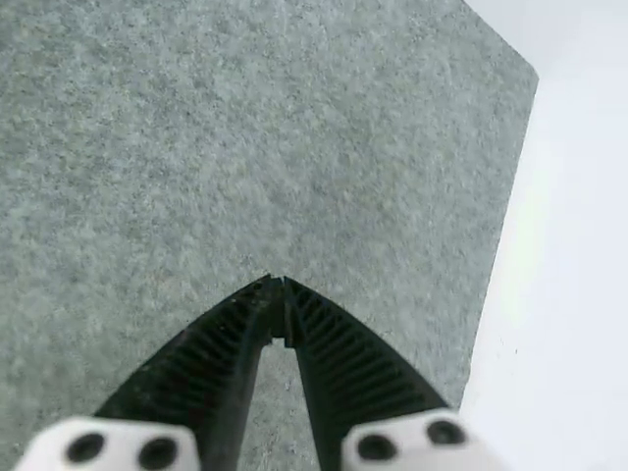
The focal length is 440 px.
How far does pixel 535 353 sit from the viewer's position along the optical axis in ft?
1.19

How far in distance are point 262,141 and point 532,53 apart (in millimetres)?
313

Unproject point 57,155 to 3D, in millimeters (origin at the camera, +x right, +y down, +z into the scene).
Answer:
(-117, -35, 209)

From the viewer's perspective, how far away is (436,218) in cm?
35.8

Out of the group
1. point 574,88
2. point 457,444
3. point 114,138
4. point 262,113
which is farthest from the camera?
point 574,88

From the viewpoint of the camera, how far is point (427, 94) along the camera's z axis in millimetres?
342

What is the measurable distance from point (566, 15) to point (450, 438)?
464mm

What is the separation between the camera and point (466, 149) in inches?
14.62

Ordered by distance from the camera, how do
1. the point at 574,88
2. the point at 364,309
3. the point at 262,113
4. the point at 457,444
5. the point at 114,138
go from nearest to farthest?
the point at 457,444
the point at 114,138
the point at 262,113
the point at 364,309
the point at 574,88

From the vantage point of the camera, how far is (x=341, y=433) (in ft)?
0.27

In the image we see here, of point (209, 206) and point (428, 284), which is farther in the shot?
point (428, 284)

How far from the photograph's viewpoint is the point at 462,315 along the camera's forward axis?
38.3 centimetres

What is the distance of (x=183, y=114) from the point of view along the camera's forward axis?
241mm

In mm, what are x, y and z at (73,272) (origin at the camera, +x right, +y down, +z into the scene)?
(-113, 21, 215)

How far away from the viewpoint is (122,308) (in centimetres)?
22.8

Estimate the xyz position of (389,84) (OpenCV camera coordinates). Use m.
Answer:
(0.058, -0.104, 0.321)

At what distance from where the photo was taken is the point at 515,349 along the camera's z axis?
0.38m

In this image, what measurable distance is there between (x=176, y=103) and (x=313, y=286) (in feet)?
0.46

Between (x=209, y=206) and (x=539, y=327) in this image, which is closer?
(x=209, y=206)

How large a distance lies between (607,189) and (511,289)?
0.358 ft

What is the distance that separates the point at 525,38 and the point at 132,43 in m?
0.37

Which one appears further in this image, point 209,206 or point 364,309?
point 364,309

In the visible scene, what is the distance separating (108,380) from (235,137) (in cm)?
14.6
